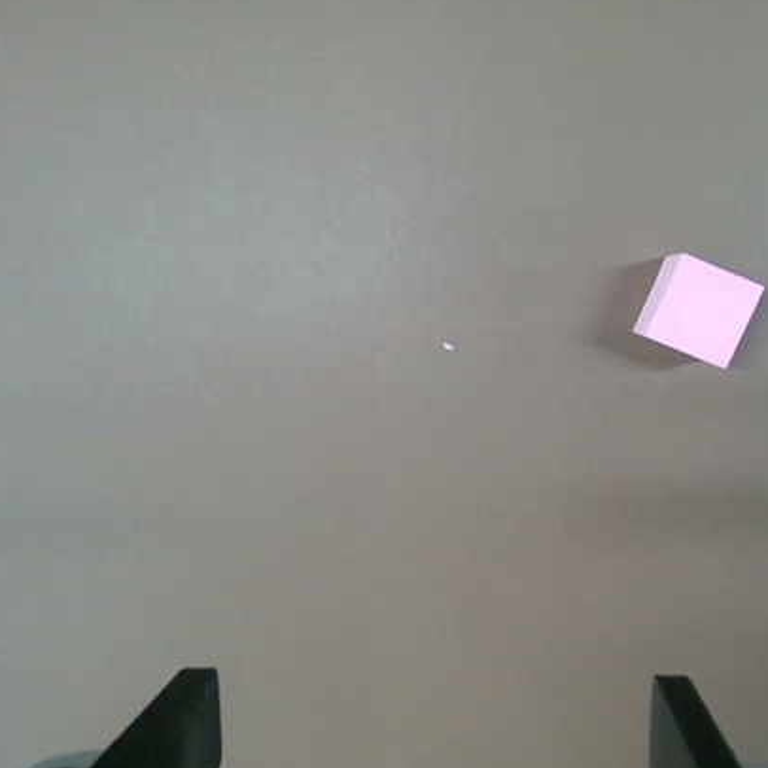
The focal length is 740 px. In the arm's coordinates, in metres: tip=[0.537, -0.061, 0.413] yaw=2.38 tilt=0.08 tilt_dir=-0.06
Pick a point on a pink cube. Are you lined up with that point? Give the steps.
Pink cube: pixel (700, 305)
Going straight down, the gripper lands at: (503, 439)
Gap right in the picture ≈ 0.135 m
Gap up in the picture ≈ 0.100 m
Picture right, in the arm's axes = (cos(yaw), sin(yaw)) = (cos(2.38), sin(2.38)) = (-0.724, 0.690)
Picture up, in the arm's axes = (-sin(yaw), cos(yaw)) = (-0.690, -0.724)
Move = gap right × picture right + gap up × picture up = 0.135 × (-0.724, 0.690) + 0.100 × (-0.690, -0.724) = (-0.167, 0.021) m
Goal = tip + move = (0.537, -0.061) + (-0.167, 0.021) = (0.370, -0.040) m
Length of the move = √((-0.167)² + 0.021²) = 0.168 m
Lined up (within 0.02 m)? 0.168 ≥ 0.02, so no
